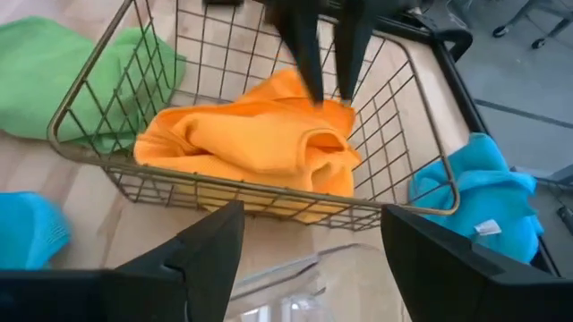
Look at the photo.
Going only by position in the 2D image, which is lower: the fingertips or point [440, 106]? the fingertips
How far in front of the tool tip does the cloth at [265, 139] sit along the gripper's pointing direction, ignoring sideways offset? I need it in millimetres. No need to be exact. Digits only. 120
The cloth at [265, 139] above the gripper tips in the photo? yes
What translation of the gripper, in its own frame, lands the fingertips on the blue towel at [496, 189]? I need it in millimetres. right: 216, down: 82, forward: 188
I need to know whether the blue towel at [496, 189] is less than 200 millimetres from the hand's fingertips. no
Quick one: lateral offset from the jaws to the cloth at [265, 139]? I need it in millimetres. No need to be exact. left: 28
